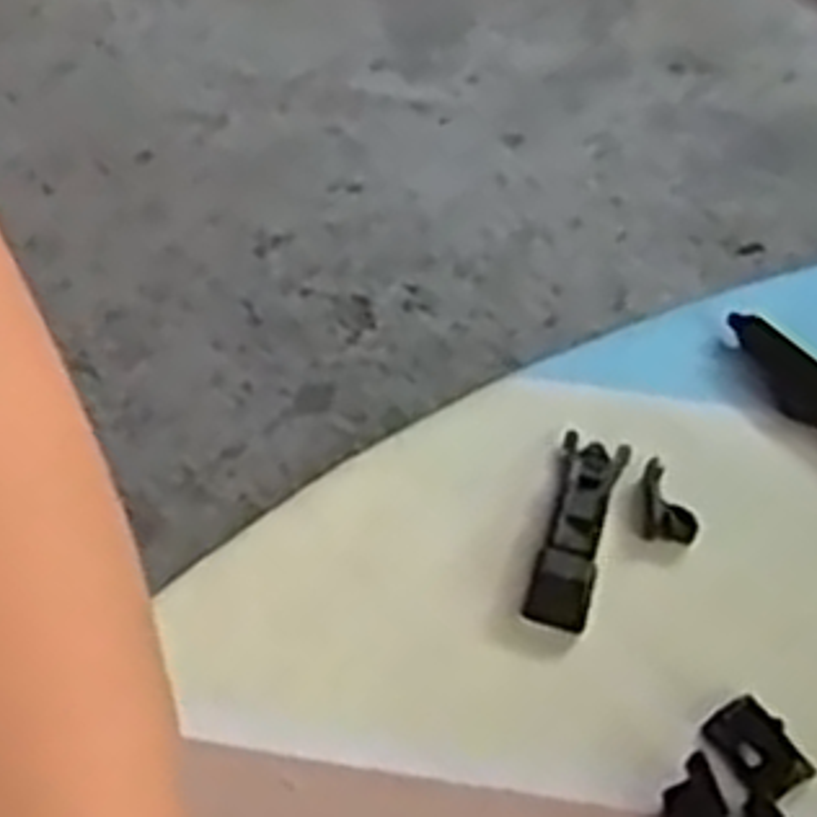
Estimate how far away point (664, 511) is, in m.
0.510
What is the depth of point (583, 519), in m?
0.501
